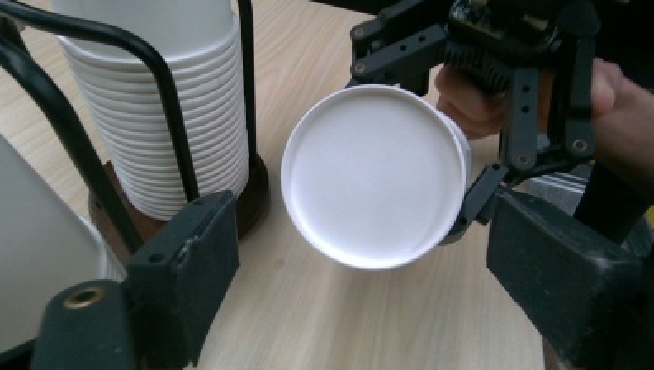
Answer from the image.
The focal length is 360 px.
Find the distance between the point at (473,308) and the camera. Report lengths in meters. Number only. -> 0.199
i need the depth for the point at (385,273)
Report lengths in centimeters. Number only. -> 20.9
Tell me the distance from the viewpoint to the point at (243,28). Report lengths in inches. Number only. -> 7.0
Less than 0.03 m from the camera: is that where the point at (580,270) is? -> no
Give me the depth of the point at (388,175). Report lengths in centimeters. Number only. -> 10.4
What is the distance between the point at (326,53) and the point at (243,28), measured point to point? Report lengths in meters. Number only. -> 0.226
